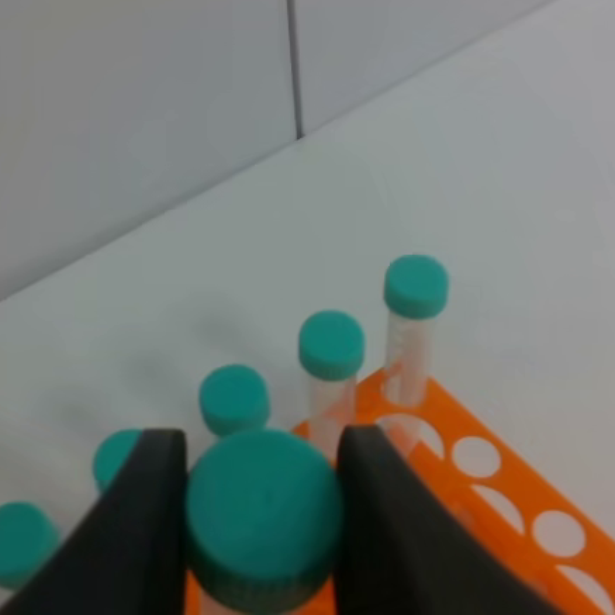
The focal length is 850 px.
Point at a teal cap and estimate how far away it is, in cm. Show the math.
Pixel: (262, 496)
Opposite edges: (186, 521), (342, 521)
Apparent size = 342 - 186 = 156 px
Actual size ~ 1.9 cm
Distance = focal length * actual size / apparent size = 850 * 1.9 / 156 = 10.4 cm
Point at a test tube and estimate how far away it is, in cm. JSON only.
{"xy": [331, 339], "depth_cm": 25.6}
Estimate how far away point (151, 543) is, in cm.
8.5
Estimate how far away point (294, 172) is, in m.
0.498
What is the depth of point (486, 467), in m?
0.329
